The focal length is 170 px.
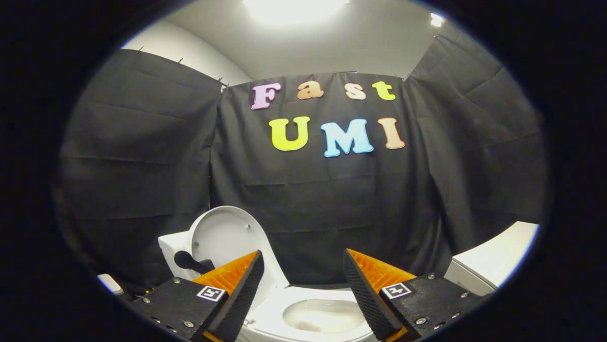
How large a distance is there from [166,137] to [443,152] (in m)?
1.83

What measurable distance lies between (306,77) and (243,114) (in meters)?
0.74

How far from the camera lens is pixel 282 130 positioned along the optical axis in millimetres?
1230

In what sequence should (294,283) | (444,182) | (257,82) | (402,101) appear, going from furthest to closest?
(257,82) > (402,101) > (294,283) > (444,182)

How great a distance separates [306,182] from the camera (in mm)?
1107

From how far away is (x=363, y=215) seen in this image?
3.376 ft

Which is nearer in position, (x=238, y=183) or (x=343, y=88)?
(x=238, y=183)

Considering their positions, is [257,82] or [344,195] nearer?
[344,195]

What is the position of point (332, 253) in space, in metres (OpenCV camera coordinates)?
(0.193, 0.634, 0.985)

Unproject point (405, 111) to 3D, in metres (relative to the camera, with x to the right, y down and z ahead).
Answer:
(0.899, -0.630, 1.202)

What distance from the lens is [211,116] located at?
118.8 cm

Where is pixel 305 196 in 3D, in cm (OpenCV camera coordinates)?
(1.0, 18.8, 108.5)

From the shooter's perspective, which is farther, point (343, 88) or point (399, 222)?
point (343, 88)

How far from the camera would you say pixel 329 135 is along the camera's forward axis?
119.7cm

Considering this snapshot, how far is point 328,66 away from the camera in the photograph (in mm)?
2124

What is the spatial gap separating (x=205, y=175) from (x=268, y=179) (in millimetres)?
476

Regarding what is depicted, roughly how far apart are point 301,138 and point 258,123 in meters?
0.37

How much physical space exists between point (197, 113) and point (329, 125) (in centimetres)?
105.2

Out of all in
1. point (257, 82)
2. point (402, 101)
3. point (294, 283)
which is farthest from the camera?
point (257, 82)

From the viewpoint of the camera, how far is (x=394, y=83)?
4.237ft

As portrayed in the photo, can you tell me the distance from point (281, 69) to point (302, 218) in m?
2.67

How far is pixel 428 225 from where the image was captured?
850mm

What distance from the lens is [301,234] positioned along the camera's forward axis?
1.02 m
